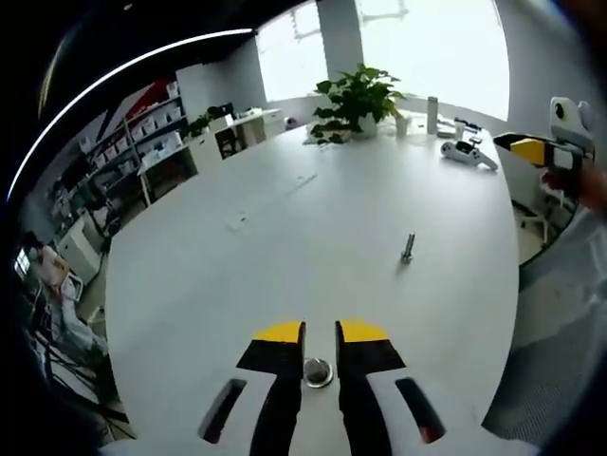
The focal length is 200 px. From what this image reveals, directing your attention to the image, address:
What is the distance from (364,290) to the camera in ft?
0.89

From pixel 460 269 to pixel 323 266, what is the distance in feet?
0.75

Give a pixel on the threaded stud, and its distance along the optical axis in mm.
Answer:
(408, 248), 271 mm

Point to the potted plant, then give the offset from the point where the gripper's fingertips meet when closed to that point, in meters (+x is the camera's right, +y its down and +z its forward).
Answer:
(356,95), offset (0.157, -0.588, 0.527)

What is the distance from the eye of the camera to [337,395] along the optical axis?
0.17 metres

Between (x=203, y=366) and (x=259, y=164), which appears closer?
(x=203, y=366)

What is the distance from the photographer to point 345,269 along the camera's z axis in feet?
1.00

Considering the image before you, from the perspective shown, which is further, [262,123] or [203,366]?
[262,123]

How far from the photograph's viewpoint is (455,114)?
1.44 metres

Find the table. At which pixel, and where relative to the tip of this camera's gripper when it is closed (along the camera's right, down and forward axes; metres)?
(313, 210), offset (-0.005, -0.097, 0.310)

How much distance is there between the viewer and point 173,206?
594 millimetres

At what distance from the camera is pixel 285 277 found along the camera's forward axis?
12.06 inches

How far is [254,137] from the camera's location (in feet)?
10.24

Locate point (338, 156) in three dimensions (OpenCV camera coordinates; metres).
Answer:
(0.074, -0.263, 0.664)

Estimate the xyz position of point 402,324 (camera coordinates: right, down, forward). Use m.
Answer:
(0.110, 0.118, 0.221)

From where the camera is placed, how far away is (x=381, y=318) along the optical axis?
23.4 centimetres

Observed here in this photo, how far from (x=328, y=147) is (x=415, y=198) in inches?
17.92

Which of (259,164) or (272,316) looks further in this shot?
(259,164)

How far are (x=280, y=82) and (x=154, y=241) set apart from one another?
12.476ft

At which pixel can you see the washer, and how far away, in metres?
(316, 372), 0.147 metres

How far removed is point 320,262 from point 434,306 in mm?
190
